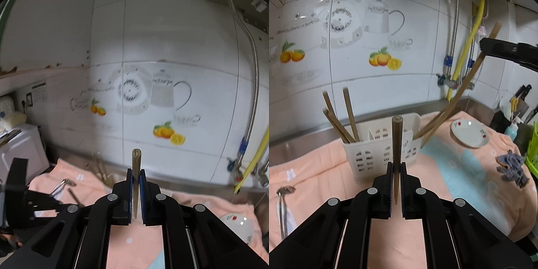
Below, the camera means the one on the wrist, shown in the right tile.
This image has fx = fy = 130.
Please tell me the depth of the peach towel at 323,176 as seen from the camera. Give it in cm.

29.5 centimeters

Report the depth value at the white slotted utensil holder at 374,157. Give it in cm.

27.0 centimeters

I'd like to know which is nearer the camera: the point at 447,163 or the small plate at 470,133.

the point at 447,163

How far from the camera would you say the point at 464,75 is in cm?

47.2 centimeters

